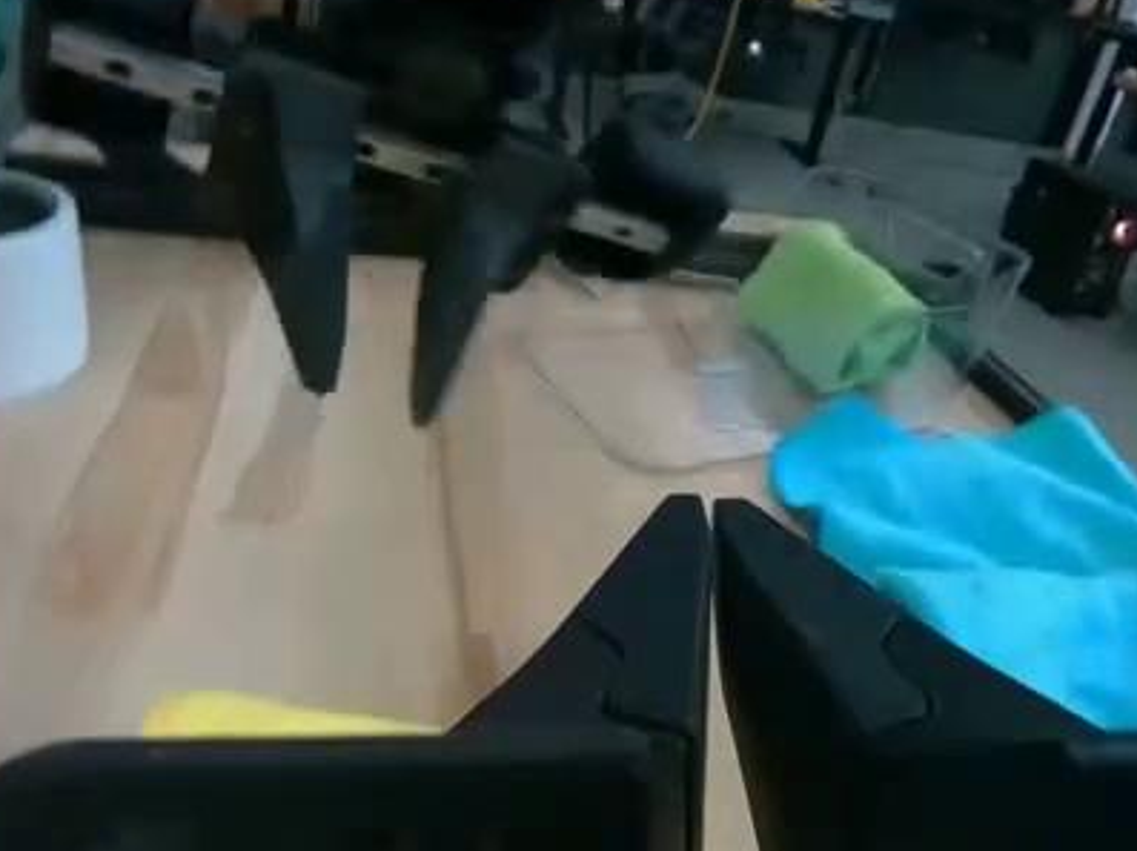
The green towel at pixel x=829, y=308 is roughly 10.2cm across.
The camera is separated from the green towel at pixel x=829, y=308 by 52.7cm.
